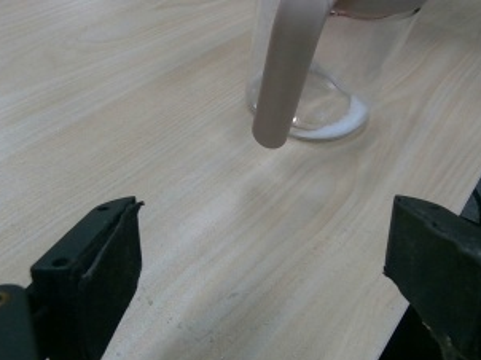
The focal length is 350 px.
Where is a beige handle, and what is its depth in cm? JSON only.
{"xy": [308, 19], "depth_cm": 12.1}
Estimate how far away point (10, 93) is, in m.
0.199
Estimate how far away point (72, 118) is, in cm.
19.3
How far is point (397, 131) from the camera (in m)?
0.216
